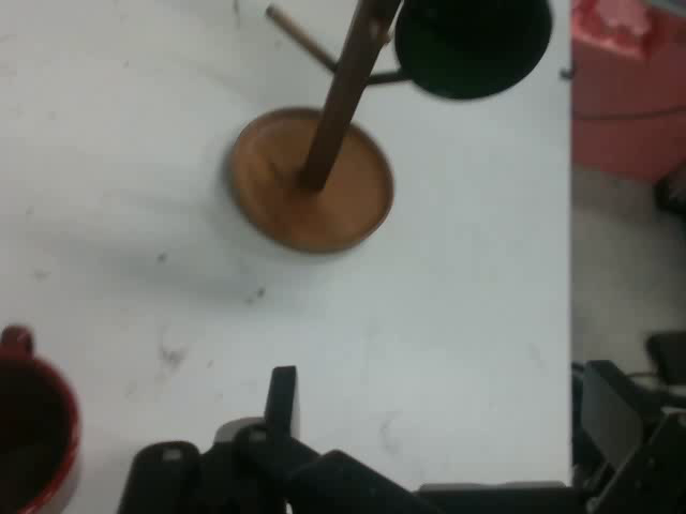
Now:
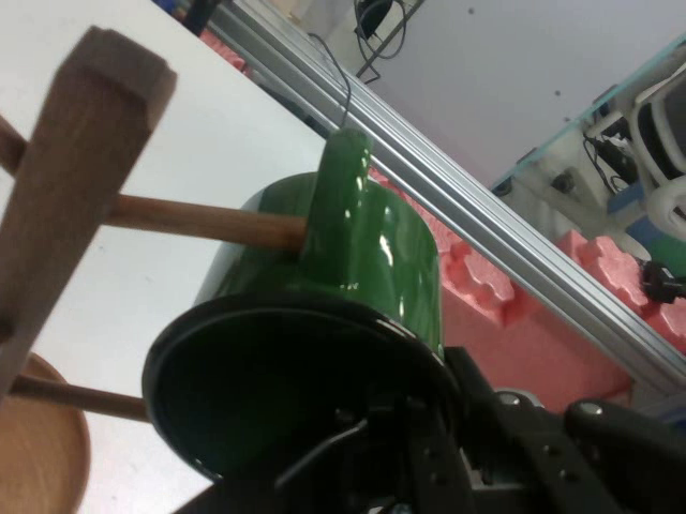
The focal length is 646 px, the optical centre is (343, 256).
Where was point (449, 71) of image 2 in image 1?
out of view
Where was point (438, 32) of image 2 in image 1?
out of view
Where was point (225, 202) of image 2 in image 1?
out of view
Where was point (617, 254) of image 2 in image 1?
out of view
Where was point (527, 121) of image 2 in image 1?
out of view
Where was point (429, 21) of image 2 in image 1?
out of view
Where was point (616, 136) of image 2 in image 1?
out of view
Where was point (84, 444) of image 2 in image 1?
[383, 160]
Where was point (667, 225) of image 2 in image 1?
out of view
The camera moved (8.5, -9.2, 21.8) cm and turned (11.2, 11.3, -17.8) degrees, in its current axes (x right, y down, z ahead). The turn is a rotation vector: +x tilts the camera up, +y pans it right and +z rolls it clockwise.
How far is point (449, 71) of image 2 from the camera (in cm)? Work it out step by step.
Same point in image 1: out of view, so can't triangulate
Estimated depth ~ 103.0 cm
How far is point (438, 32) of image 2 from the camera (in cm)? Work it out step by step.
Same point in image 1: out of view, so can't triangulate
Estimated depth ~ 99.9 cm
